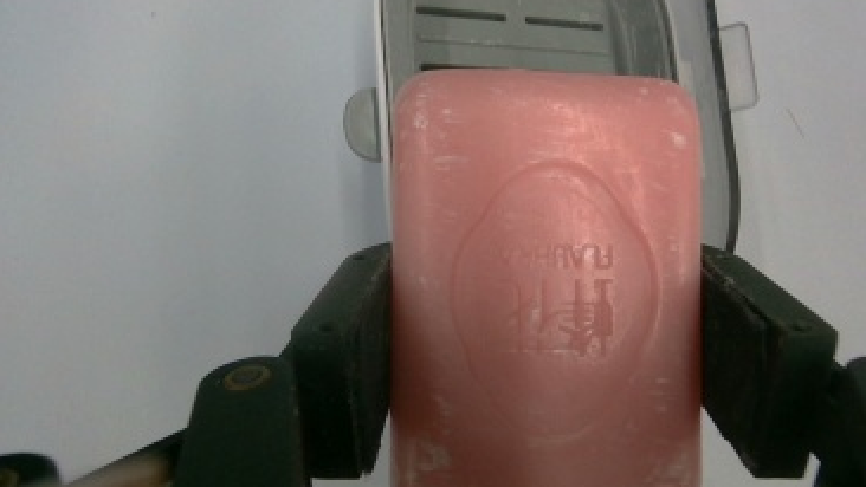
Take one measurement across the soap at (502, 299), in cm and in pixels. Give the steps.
True size ≈ 5.1 cm
Edges: (393, 299), (699, 299)
Size in pixels = 699 − 393 = 306 px
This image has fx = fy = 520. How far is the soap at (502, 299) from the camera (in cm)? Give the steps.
Distance from the camera = focal length × true size / size in pixels = 520 × 5.1 / 306 = 8.7 cm
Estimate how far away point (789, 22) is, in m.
0.19
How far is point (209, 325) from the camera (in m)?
0.17
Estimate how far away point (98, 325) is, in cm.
17.1
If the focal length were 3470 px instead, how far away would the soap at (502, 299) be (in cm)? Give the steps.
Distance from the camera = focal length × true size / size in pixels = 3470 × 5.1 / 306 = 57.8 cm
